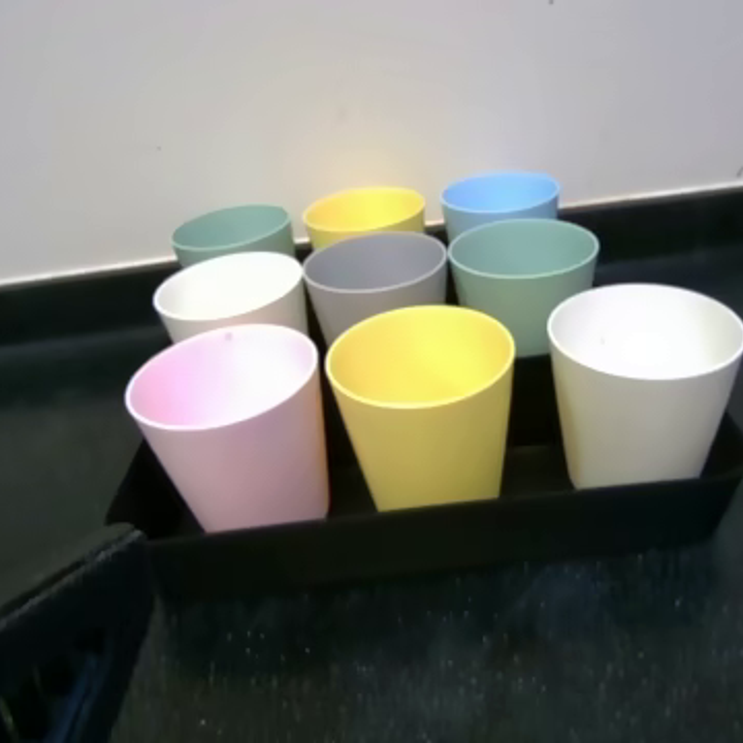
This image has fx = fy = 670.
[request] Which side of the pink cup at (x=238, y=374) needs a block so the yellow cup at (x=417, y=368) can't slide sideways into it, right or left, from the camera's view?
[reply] Right
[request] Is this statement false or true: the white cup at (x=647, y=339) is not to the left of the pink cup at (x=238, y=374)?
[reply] True
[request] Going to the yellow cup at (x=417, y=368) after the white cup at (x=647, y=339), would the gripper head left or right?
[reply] Left
